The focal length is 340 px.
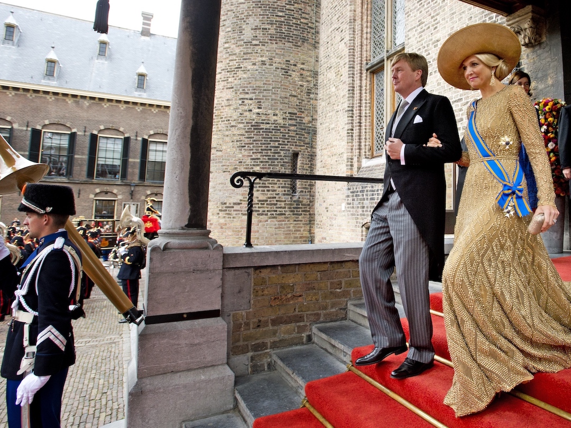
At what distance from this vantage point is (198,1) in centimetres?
300

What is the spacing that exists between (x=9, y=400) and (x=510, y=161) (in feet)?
9.99

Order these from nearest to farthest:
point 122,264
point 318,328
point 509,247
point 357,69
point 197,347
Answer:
1. point 509,247
2. point 197,347
3. point 318,328
4. point 122,264
5. point 357,69

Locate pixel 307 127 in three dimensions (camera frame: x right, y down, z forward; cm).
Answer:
(69, -274, 1096)

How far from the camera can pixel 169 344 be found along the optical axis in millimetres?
2627

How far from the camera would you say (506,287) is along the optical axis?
1673 millimetres

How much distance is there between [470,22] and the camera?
599cm

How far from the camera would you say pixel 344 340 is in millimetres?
3020

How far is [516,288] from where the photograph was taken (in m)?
1.69

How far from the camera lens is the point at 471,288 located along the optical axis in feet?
5.38

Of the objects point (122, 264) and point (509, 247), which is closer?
point (509, 247)

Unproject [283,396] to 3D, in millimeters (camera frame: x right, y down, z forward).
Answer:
(-21, 1417, 2674)

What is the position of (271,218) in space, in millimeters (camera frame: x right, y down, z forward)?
(-433, 138, 10437)

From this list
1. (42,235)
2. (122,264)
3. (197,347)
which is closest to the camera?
(42,235)

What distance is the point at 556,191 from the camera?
170 inches

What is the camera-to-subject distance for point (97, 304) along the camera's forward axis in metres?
8.74

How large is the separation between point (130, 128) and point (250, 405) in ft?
74.1

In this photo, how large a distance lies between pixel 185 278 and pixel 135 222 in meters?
5.09

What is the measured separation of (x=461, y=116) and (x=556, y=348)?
203 inches

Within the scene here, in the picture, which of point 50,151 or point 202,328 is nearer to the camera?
point 202,328

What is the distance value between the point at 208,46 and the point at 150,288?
2.14 meters

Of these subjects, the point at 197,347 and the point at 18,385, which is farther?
the point at 197,347

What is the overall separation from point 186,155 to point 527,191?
241cm
